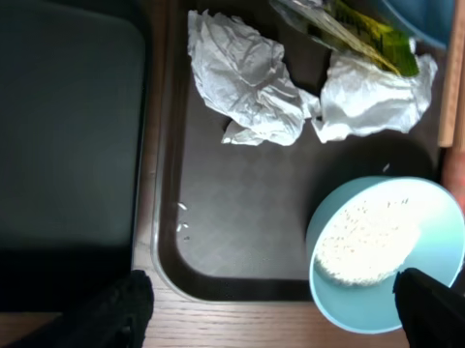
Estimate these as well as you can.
Vertical direction in the photo, the brown tray at (251, 189) to the white tissue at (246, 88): up.
In the image, the sideways direction toward the white tissue for the gripper is left.
The sideways direction that takes the gripper away from the brown tray at (251, 189) is right.
